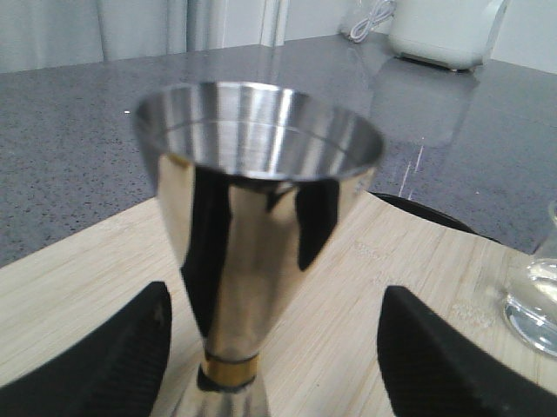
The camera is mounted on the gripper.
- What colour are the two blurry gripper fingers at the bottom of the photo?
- The gripper fingers are black.
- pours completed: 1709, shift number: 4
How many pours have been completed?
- 1709 pours have been completed.
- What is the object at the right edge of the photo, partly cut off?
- It is a clear glass item, only partly in view.
- how much further back is the spot at <510, 164> compared to the spot at <67, 359>
Give it in cm.
- 39 cm
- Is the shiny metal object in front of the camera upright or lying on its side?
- Upright
